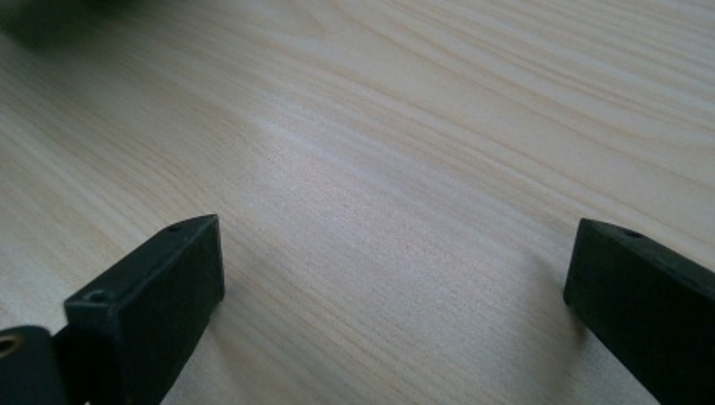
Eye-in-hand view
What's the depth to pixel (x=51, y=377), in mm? 43 mm
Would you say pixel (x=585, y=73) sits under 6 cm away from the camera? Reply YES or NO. NO
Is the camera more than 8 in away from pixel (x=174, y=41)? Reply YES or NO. NO
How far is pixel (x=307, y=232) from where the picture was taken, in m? 0.107 m
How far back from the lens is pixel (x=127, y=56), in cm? 14.0 cm
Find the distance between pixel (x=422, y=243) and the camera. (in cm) 10.5 cm
